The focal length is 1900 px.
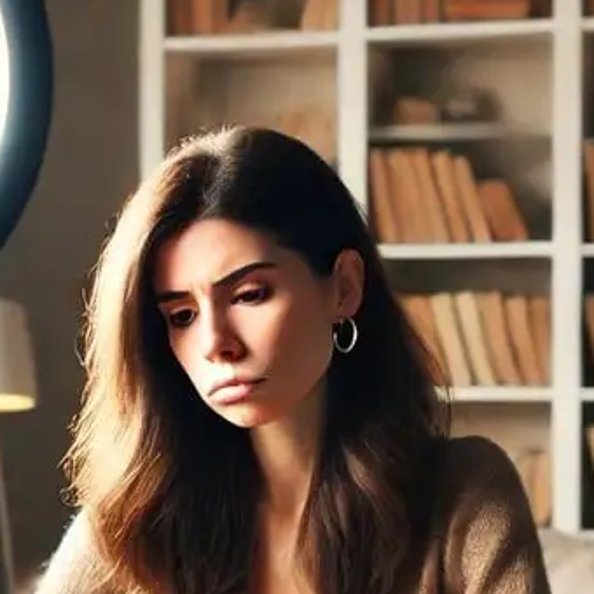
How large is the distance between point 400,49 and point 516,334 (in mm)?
662

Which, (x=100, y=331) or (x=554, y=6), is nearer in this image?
(x=100, y=331)

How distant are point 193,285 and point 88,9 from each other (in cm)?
272

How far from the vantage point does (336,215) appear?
1.76m

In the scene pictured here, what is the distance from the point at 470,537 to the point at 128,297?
1.22ft

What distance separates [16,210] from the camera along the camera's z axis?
158 cm

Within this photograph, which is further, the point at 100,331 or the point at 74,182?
the point at 74,182

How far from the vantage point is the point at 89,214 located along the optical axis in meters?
4.25

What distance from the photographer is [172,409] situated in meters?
1.77

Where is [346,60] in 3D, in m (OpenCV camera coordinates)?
(0.10, -0.46, 3.79)

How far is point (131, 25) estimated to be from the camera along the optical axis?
4246 millimetres

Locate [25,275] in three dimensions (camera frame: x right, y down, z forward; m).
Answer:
(-0.61, -0.05, 4.27)

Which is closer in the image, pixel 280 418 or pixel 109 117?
pixel 280 418

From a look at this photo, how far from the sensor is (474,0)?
12.4 feet

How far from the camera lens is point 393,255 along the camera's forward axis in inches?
150

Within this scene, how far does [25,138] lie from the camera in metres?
1.60

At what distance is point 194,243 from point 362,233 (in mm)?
186

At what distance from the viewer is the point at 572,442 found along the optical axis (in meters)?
3.67

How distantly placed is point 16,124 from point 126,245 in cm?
17

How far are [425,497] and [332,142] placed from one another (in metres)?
2.20

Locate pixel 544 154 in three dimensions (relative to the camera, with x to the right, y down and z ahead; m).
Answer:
(0.50, -0.29, 3.94)
